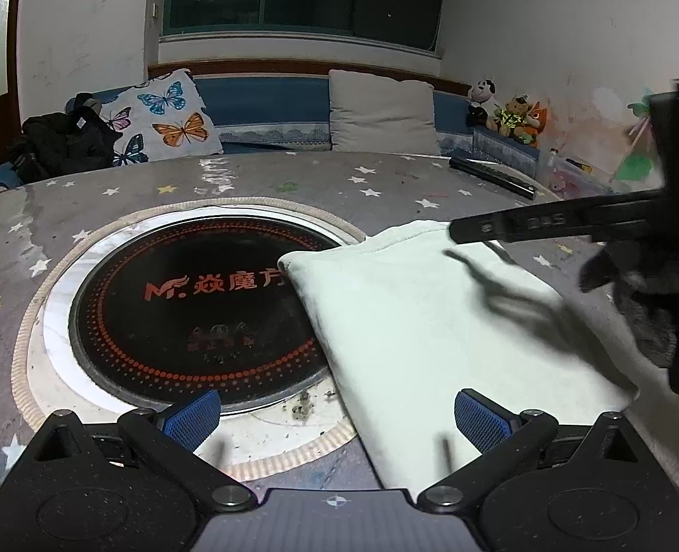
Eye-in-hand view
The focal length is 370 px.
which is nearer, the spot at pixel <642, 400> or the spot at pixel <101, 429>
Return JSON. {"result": "spot at pixel <101, 429>"}
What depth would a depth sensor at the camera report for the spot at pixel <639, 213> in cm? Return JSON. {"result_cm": 13.6}
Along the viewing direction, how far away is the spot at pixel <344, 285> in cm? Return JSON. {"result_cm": 24.1}
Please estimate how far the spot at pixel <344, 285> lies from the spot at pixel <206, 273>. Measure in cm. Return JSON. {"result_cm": 11.7}
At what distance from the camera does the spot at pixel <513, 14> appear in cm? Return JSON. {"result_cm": 165.4}
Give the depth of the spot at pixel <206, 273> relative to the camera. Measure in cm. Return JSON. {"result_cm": 27.9}
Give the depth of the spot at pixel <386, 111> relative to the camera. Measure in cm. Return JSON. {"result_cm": 173.5}
